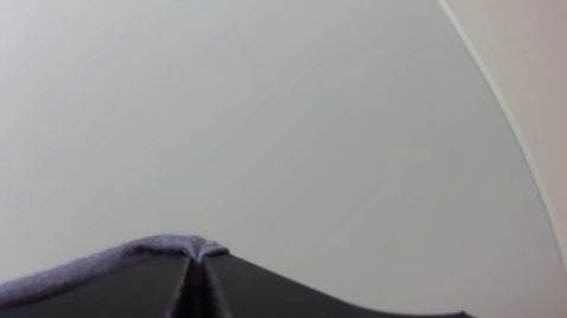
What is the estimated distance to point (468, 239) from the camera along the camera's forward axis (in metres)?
0.495

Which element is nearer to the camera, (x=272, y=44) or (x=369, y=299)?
(x=369, y=299)

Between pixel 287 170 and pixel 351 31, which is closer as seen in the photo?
pixel 287 170

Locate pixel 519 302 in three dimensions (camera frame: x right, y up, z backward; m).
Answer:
(0.355, -0.204, -0.493)

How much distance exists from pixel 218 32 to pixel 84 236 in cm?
29.3

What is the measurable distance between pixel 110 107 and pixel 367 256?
0.328 metres

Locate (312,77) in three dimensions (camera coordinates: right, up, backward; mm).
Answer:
(39, 102, -503)

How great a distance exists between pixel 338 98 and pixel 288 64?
0.076 meters

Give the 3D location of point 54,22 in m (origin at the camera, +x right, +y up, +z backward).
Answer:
(-0.277, 0.172, -0.423)

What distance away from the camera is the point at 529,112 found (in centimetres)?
62.1

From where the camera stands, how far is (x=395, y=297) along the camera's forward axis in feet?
1.422

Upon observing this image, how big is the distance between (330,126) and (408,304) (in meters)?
0.230

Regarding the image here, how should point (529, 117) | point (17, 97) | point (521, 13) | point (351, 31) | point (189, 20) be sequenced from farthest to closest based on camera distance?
point (521, 13) → point (529, 117) → point (351, 31) → point (189, 20) → point (17, 97)

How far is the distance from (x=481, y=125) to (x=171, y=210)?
0.467 meters

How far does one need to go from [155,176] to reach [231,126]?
4.03 inches

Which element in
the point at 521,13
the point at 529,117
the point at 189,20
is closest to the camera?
the point at 189,20

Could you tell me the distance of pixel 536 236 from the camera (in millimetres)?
540

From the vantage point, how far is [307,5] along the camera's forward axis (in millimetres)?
545

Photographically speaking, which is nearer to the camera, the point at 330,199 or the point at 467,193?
the point at 330,199

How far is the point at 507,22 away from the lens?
0.697m

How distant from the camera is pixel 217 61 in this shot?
0.470 metres

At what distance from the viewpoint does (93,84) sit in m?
0.411

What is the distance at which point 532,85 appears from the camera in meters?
0.651
